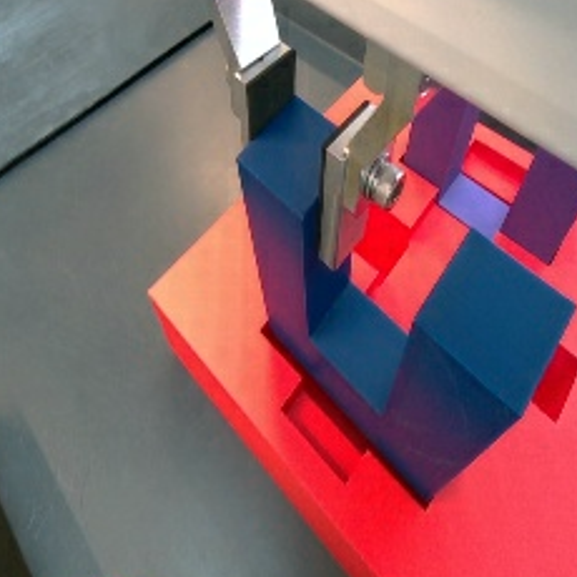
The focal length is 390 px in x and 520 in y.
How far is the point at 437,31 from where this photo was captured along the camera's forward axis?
6.8cm

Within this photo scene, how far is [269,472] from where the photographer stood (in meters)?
0.228

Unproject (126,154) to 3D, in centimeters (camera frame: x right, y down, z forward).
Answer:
(-15.0, -9.3, 35.8)

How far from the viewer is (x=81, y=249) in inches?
12.22

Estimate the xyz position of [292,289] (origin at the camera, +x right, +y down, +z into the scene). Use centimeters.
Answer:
(0.2, 0.0, 16.5)

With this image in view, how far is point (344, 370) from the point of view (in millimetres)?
178

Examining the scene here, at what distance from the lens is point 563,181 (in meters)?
0.203

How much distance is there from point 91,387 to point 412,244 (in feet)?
0.733

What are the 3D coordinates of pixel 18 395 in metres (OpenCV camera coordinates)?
(-0.181, 0.054, 0.258)

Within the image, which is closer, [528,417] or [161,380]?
[528,417]

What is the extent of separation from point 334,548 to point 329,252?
0.411 feet

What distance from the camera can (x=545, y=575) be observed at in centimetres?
16.1

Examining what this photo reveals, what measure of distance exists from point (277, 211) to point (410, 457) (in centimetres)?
9.9

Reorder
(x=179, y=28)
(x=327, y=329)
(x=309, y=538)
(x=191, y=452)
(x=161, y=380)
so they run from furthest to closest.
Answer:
(x=179, y=28) > (x=161, y=380) > (x=191, y=452) > (x=309, y=538) > (x=327, y=329)

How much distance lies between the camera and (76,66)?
0.378 metres

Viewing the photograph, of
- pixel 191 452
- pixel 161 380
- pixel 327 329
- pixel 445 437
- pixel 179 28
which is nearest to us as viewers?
pixel 445 437

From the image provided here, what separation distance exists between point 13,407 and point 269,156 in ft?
0.759

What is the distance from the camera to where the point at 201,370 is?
0.739 ft

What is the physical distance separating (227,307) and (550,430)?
0.169m

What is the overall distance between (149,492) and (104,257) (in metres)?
0.148

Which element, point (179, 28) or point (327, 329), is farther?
point (179, 28)

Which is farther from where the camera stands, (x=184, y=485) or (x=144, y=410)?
(x=144, y=410)

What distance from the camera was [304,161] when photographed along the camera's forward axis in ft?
0.440
